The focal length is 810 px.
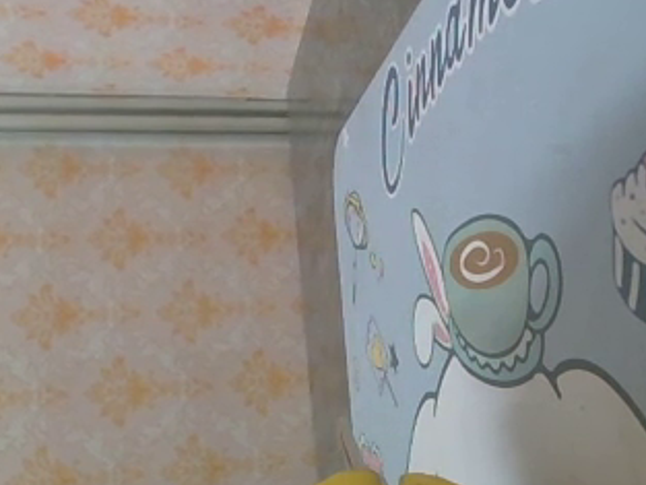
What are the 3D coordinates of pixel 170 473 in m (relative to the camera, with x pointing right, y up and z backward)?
(-0.130, -0.199, -0.717)

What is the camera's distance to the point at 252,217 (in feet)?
2.639

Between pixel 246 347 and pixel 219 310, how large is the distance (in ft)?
0.141

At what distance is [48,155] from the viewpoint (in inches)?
31.04

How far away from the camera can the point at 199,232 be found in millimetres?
791

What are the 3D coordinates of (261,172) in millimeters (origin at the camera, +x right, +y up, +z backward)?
(-61, 71, -822)

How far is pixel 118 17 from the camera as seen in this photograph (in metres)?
0.668

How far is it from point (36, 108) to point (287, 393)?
353mm

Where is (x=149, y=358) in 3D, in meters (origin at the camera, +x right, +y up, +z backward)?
(-0.154, -0.103, -0.745)

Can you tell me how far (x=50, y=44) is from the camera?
27.67 inches

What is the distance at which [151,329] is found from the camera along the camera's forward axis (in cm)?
75.4

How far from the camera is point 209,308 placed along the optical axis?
0.768 meters

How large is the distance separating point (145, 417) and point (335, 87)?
0.351 m

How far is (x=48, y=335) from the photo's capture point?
0.737m

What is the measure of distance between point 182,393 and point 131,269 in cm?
12.5

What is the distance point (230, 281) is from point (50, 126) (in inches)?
8.71

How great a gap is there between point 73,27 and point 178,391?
325 millimetres

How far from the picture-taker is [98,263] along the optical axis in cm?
76.5
